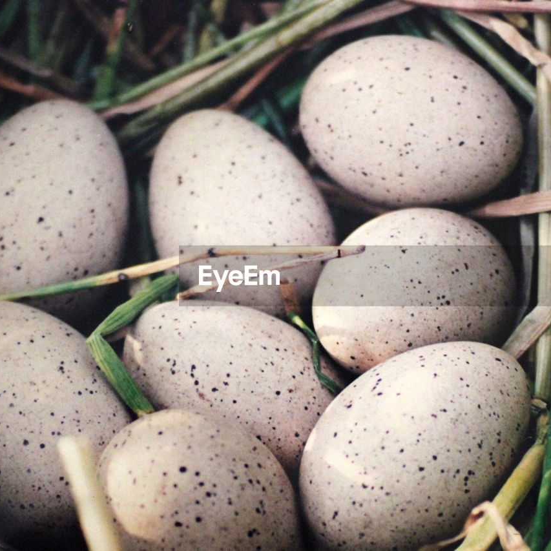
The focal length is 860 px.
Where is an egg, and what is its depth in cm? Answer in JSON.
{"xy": [18, 413], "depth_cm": 17.7}
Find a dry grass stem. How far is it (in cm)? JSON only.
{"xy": [119, 274], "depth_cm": 19.9}
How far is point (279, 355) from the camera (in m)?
0.189
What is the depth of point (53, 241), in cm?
20.1
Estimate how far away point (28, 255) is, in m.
0.200
